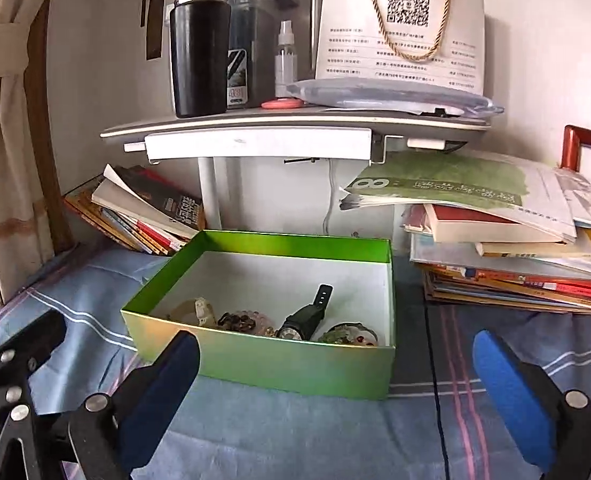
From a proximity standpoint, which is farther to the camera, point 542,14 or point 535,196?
point 542,14

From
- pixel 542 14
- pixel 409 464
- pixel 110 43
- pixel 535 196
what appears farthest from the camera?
pixel 110 43

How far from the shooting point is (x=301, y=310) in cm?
37.2

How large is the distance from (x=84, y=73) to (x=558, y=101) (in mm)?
962

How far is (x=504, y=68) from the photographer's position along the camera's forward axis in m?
0.432

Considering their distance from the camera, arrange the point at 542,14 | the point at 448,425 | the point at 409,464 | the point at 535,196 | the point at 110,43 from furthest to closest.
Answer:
the point at 110,43 → the point at 542,14 → the point at 535,196 → the point at 448,425 → the point at 409,464

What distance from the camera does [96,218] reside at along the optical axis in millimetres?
562

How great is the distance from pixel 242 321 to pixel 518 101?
57.7 centimetres

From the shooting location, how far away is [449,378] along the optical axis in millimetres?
286

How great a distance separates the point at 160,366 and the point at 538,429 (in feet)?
0.338

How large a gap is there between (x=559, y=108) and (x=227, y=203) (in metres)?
0.688

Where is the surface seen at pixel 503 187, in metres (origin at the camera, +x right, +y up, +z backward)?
(0.230, 0.060, -0.312)

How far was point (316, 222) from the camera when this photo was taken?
25.12 inches

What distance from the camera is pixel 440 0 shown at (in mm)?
319

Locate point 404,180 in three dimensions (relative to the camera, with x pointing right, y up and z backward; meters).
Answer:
(0.123, 0.069, -0.356)

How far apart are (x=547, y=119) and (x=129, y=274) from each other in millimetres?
793

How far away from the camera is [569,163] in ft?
1.453

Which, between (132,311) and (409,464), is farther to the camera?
(132,311)

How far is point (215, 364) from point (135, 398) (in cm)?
24.6

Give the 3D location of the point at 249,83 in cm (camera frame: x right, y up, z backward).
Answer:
(-6.8, 21.2, -41.2)

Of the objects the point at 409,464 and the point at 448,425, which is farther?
the point at 448,425

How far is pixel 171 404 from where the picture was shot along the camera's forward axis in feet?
0.280

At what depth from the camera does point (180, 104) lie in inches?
13.71
